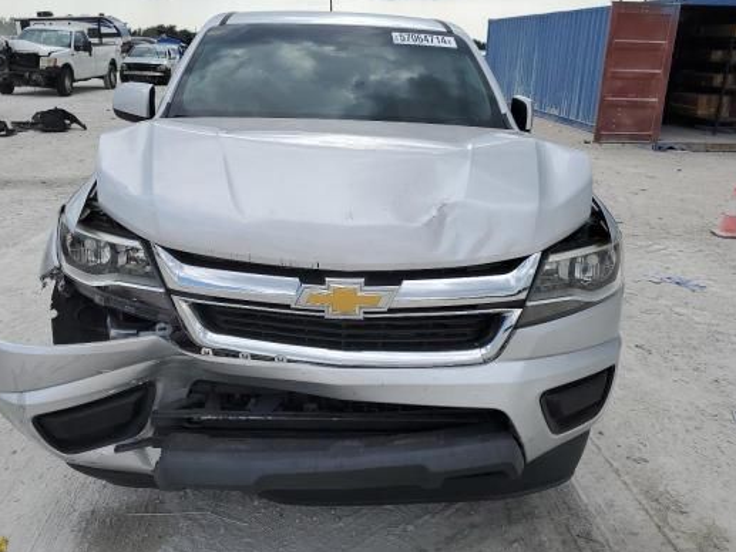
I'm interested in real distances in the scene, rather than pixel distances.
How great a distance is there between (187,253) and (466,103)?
6.48 feet

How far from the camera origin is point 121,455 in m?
2.16

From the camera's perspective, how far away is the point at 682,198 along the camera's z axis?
31.5ft

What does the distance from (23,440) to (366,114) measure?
6.95 feet

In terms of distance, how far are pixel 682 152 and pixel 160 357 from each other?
13.8 metres

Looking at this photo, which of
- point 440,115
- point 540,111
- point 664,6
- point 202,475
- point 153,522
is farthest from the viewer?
point 540,111

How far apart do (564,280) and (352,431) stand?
780mm

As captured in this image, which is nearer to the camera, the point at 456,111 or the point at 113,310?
the point at 113,310

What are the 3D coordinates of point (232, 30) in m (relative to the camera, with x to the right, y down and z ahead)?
(-0.71, -1.29, 3.91)

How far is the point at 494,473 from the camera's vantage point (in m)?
2.18

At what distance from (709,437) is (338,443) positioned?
2.24m

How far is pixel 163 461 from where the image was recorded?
206cm

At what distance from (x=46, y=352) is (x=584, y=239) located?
1652 mm

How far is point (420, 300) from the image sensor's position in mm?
2082

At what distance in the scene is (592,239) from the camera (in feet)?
7.91

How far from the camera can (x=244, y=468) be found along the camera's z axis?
203 centimetres

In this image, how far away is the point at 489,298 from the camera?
213 cm

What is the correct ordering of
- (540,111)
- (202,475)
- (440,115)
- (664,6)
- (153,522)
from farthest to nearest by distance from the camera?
(540,111)
(664,6)
(440,115)
(153,522)
(202,475)

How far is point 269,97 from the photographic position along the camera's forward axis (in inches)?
136

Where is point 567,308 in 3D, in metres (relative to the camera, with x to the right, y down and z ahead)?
(0.59, 0.10, 2.24)

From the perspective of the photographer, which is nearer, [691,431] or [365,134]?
[365,134]

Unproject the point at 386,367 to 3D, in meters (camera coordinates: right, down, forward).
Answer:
(0.05, 0.26, 2.08)

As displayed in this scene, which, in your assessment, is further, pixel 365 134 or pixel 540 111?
pixel 540 111
